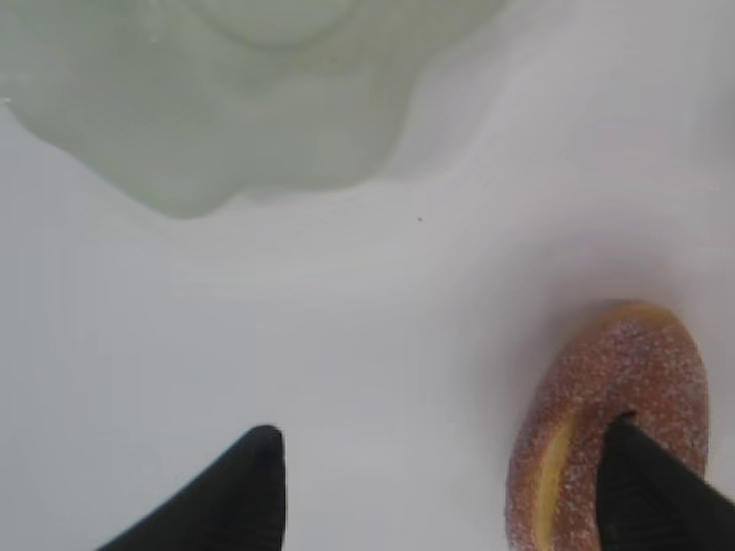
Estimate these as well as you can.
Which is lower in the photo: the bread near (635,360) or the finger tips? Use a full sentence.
The finger tips are lower in the photo.
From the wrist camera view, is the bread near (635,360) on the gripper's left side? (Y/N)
N
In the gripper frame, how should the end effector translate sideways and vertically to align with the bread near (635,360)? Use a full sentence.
It's 64 mm right and 22 mm down in the gripper's frame.
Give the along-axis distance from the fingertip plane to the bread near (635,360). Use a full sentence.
The approach depth from the fingertips to the bread near (635,360) is about 91 mm.
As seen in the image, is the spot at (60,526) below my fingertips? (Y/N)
Y.
